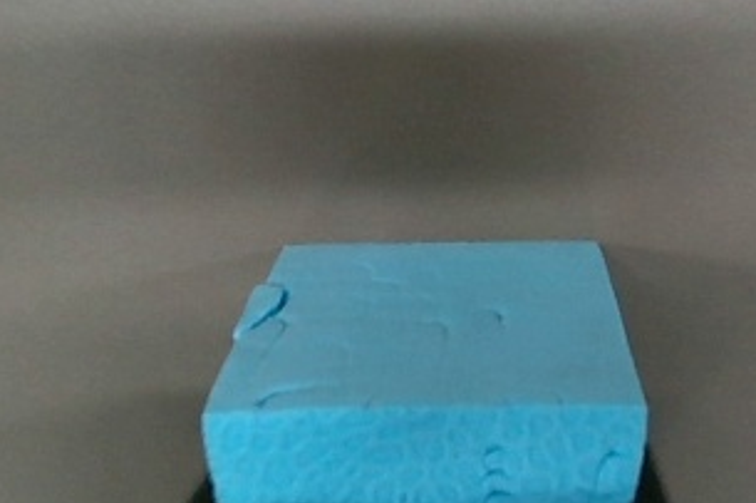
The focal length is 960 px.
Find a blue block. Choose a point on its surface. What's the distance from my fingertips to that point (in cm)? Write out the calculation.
Where the fingertips would meet: at (438, 490), depth ≈ 16.4 cm
Blue block: at (427, 407), depth ≈ 12.6 cm
Forward = object depth - fingertip depth = 12.6 - 16.4 = -3.8 cm
Right of the fingertips ≈ 0.1 cm
Down from the fingertips ≈ -2.6 cm
Total distance = √(forward² + right² + down²) = √((-3.8)² + 0.1² + (-2.6)²) = 4.6 cm
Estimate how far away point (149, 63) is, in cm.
17.1
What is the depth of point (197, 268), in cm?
18.1
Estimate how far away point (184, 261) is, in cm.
18.1
